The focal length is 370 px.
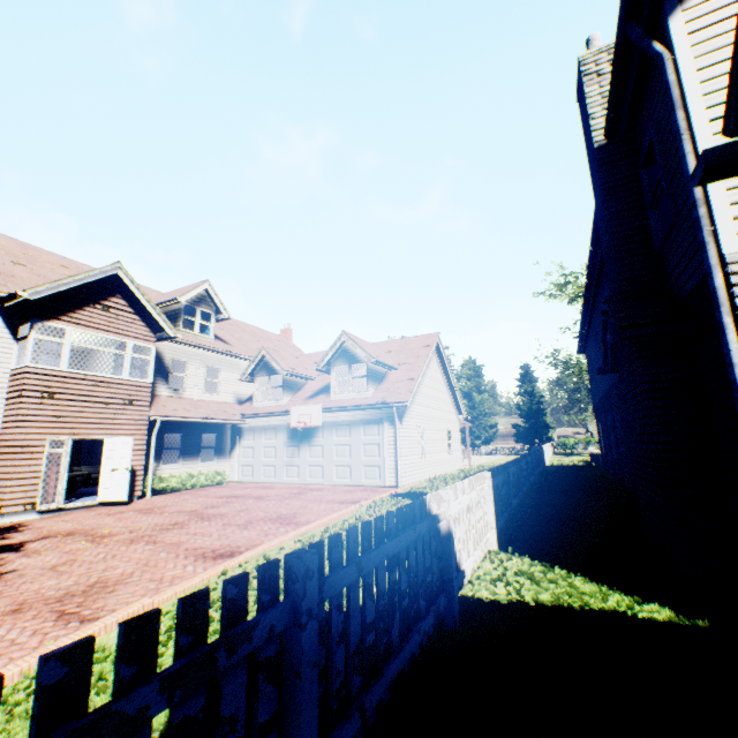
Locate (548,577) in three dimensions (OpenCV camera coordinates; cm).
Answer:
(246, 285, 505)

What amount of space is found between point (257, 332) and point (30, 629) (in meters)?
24.9

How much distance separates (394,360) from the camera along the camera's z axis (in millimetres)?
19547

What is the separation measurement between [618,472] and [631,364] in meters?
10.4

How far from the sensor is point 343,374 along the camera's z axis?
18.9 metres

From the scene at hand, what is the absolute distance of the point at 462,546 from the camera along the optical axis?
4.79 meters

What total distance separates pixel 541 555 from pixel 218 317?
64.0ft

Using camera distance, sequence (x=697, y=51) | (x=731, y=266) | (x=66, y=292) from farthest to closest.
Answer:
1. (x=66, y=292)
2. (x=697, y=51)
3. (x=731, y=266)

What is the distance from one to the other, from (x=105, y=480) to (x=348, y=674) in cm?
1467

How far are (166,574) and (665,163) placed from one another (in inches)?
389

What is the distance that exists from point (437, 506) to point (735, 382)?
3157 millimetres

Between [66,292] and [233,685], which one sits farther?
[66,292]

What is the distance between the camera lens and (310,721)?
5.76 feet

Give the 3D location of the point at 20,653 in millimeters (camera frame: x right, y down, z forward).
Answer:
(-4077, 3322, 4312)

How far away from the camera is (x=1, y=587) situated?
6242 mm

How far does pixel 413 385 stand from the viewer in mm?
16453

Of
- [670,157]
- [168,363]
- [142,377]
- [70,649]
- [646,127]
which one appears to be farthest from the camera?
[168,363]

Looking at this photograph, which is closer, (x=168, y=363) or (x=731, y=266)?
(x=731, y=266)

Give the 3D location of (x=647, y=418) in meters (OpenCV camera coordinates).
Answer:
(3.84, 0.68, 5.09)

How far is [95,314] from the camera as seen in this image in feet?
45.3

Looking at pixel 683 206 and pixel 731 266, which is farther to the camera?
pixel 683 206

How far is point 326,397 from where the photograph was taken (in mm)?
18234

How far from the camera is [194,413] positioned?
56.3 ft
